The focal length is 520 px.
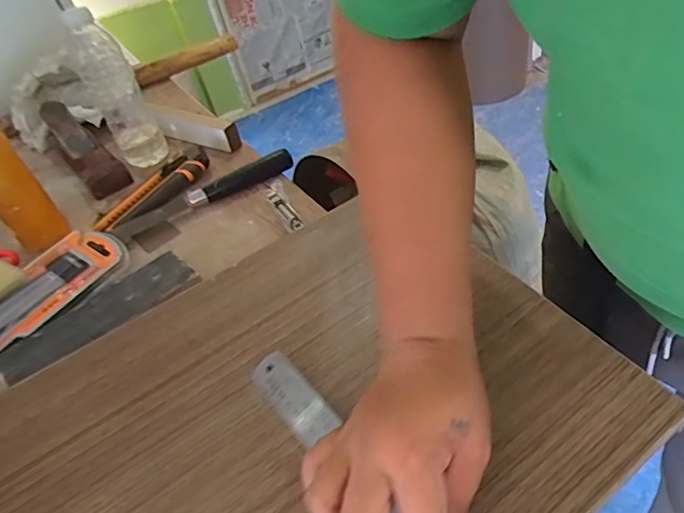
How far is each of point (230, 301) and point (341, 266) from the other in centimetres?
10.0

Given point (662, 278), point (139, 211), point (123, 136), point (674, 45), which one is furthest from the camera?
point (123, 136)

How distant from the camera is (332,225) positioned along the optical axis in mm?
512

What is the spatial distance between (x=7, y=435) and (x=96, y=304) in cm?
13.8

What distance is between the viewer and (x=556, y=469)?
31.3 centimetres

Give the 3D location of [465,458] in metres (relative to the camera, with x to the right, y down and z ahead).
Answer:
(0.069, 0.113, 0.283)

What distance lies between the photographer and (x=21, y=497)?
1.226 feet

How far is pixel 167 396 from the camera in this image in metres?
0.409

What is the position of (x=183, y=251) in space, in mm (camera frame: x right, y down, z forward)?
(-165, -5, 579)

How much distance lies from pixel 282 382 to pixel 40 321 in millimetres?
265

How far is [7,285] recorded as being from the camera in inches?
20.59

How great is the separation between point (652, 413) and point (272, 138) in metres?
1.993

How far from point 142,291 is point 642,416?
43.3cm

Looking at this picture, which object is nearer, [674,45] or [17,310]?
[674,45]

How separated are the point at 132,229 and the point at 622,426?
1.699ft

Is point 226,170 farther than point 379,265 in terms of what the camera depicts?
Yes

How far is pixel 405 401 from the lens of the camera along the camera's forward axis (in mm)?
292

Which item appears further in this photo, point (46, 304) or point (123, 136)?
point (123, 136)

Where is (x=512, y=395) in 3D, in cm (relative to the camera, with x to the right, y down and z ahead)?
(12.0, 9.8, 35.3)

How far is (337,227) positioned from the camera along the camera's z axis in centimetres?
50.9

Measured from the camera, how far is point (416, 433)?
0.277m

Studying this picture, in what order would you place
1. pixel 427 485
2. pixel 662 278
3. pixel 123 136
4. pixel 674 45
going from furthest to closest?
pixel 123 136 > pixel 662 278 > pixel 427 485 > pixel 674 45

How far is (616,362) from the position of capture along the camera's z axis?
0.355m
